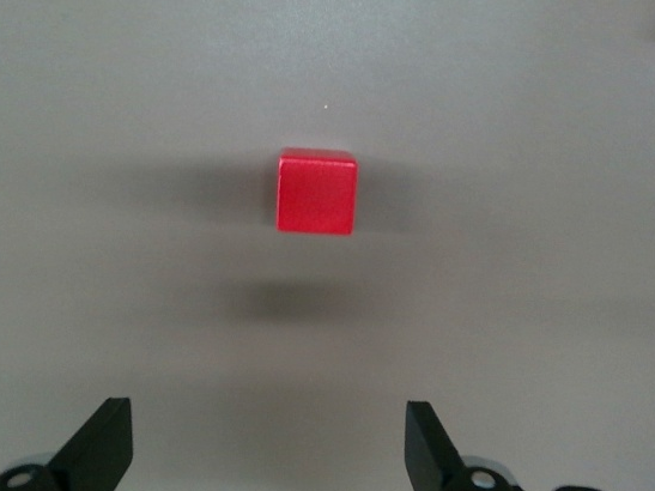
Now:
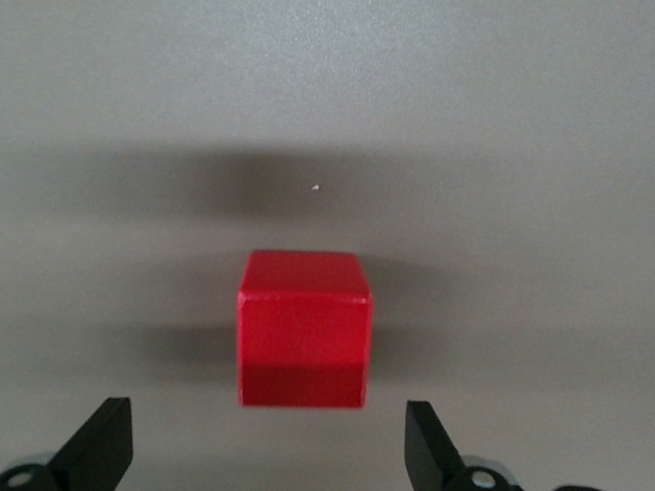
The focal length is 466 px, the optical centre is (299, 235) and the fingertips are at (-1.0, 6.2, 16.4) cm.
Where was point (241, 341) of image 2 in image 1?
[279, 189]
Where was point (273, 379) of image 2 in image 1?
[297, 212]
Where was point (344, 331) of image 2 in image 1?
[341, 184]
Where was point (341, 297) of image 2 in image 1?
[340, 163]
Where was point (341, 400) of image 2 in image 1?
[338, 227]
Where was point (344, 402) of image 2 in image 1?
[339, 229]
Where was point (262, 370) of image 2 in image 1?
[291, 206]
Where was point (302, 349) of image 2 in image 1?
[315, 195]
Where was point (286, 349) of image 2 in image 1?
[306, 194]
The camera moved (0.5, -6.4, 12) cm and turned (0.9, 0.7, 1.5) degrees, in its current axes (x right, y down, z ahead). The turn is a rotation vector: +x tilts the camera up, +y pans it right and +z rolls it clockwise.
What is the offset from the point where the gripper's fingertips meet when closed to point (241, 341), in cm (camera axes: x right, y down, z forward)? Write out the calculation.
Match in image 1: (279, 189)
Lens distortion: small
Corrected for the turn = (279, 189) rotated by (-0.9, -0.7, -1.5) degrees = (272, 197)
Shift in y = 197 - 341 = -144 px
Pixels from centre = 197 - 235 = -38 px
Depth = (focal length * move down - pixels from centre * move ahead) / shift = (466 * (-6.4) - (-38) * 12) / (-144) = (-2982.4 - (-456)) / (-144) = -2526.4 / (-144) = 17.5 cm
Right of the camera = (x - centre x) * depth / focal length = (241 - 299) * 17.5 / 466 = -2.2 cm
Down from the camera = (y - centre y) * depth / focal length = (341 - 235) * 17.5 / 466 = 4.0 cm
Offset = (right, down, depth) - fingertips = (-2.2, 4.0, 17.5) - (-1.0, 6.2, 16.4) = (-1.2, -2.2, 1.1) cm
If I closed now, would that point be between the fingertips? no
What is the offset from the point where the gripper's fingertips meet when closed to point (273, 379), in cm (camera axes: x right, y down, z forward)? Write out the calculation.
Match in image 1: (297, 212)
Lens distortion: small
Corrected for the turn = (297, 212) rotated by (-0.9, -0.7, -1.5) degrees = (291, 219)
Shift in y = 219 - 379 = -160 px
Pixels from centre = 219 - 235 = -16 px
Depth = (focal length * move down - pixels from centre * move ahead) / shift = (466 * (-6.4) - (-16) * 12) / (-160) = (-2982.4 - (-192)) / (-160) = -2790.4 / (-160) = 17.4 cm
Right of the camera = (x - centre x) * depth / focal length = (273 - 299) * 17.4 / 466 = -1.0 cm
Down from the camera = (y - centre y) * depth / focal length = (379 - 235) * 17.4 / 466 = 5.4 cm
Offset = (right, down, depth) - fingertips = (-1.0, 5.4, 17.4) - (-1.0, 6.2, 16.4) = (0.0, -0.8, 1.0) cm
If I closed now, would that point be between the fingertips? maybe
